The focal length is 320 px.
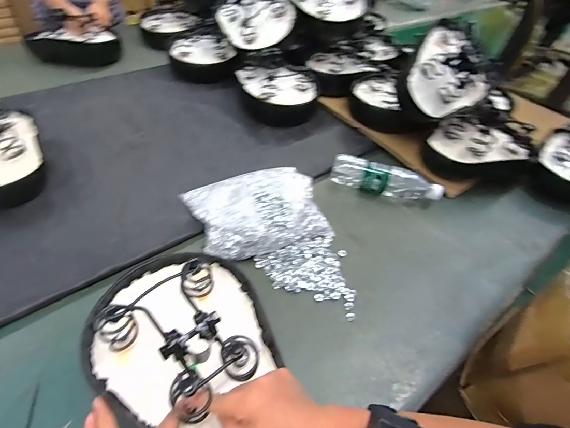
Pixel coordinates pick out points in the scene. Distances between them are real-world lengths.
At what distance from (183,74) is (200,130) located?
0.262 meters

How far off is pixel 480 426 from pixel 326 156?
0.548 meters

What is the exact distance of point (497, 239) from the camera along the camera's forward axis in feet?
2.282

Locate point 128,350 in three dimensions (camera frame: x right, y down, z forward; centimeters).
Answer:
(-19.8, 17.1, 39.2)

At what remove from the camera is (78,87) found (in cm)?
84.4

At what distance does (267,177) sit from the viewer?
0.655m

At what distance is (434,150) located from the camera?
74.9 centimetres

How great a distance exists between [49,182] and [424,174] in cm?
80.8

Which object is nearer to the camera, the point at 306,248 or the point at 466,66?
the point at 306,248

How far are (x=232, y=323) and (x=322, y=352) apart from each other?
0.145 metres

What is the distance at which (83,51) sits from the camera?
981 mm

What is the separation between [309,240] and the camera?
0.615 meters

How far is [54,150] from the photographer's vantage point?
2.202ft

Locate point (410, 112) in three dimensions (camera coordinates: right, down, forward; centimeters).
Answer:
(28.2, -23.2, 76.4)

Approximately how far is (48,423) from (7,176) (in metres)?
0.419

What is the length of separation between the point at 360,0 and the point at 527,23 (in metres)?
0.603

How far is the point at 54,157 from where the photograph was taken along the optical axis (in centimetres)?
65.3

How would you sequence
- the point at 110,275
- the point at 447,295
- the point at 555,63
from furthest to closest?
the point at 555,63 → the point at 447,295 → the point at 110,275

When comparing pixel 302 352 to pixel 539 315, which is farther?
pixel 539 315

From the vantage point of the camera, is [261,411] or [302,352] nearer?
[261,411]

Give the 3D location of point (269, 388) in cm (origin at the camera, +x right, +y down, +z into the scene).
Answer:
(-1.7, 18.0, 33.2)

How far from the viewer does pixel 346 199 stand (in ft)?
2.338

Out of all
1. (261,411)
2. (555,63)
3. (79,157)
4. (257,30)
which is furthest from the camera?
(555,63)
